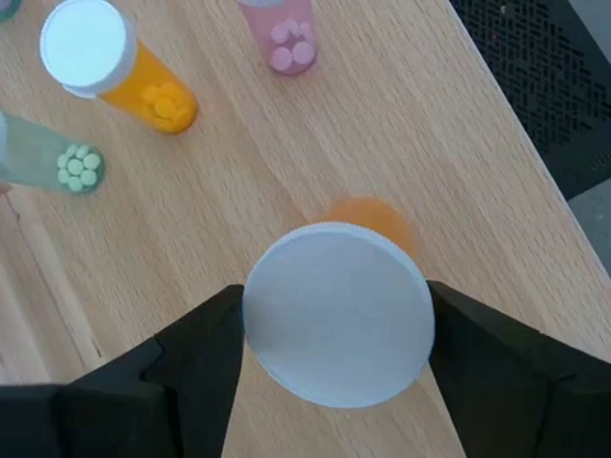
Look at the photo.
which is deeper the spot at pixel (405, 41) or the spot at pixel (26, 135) spot at pixel (405, 41)
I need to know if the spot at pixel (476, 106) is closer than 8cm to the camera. No.
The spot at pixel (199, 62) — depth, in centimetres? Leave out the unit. 17.0
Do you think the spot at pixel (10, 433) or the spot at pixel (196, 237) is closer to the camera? spot at pixel (10, 433)
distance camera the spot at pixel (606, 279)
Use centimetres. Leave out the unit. 15.0
